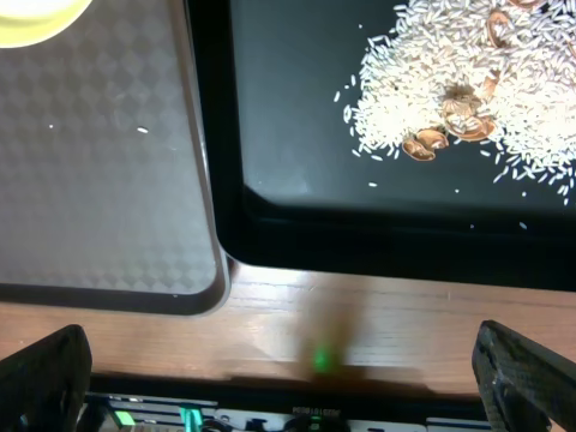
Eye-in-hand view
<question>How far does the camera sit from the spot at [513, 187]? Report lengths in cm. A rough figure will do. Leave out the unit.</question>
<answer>25</answer>
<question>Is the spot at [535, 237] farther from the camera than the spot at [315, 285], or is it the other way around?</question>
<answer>spot at [315, 285]</answer>
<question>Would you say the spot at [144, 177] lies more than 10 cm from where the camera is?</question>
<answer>Yes</answer>
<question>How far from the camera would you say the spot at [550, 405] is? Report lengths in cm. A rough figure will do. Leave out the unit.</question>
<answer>7</answer>
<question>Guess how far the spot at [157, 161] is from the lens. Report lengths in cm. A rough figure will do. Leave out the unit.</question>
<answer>27</answer>
